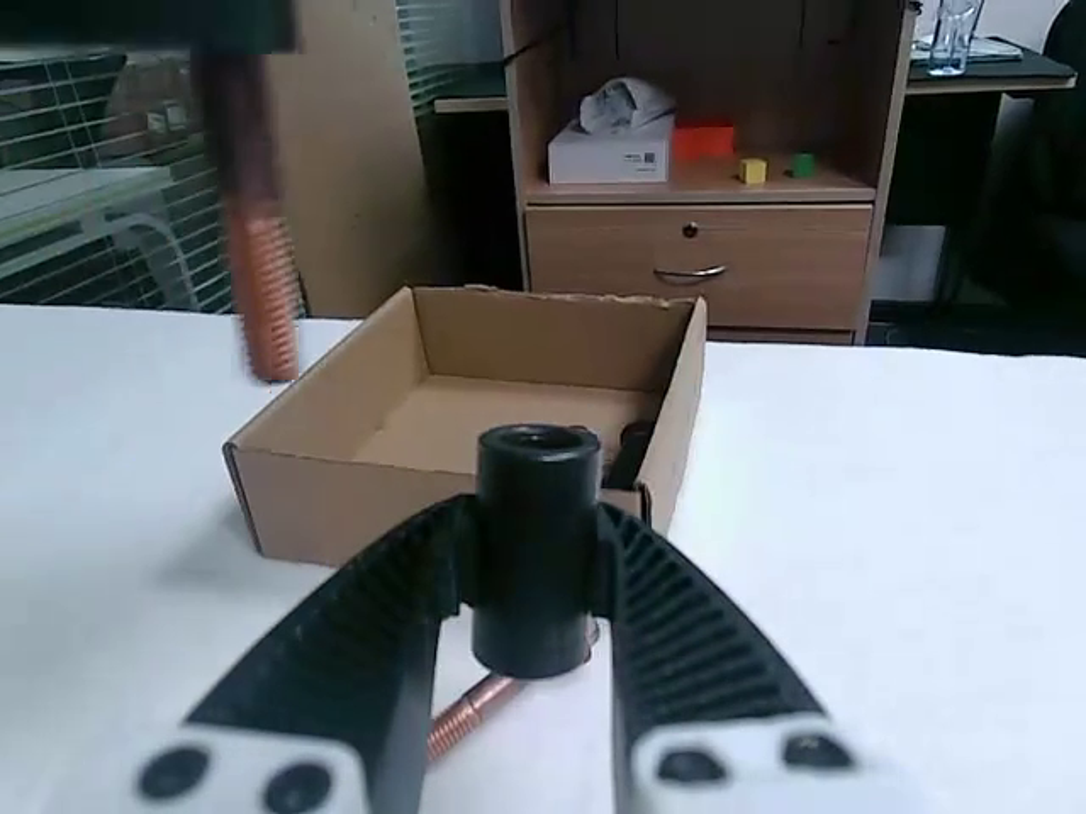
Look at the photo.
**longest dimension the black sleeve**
1.7 inches

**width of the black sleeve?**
0.8 inches

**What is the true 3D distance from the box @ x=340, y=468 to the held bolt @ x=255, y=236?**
6.0 inches

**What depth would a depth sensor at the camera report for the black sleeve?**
4.8 inches

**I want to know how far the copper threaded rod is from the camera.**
8.7 inches

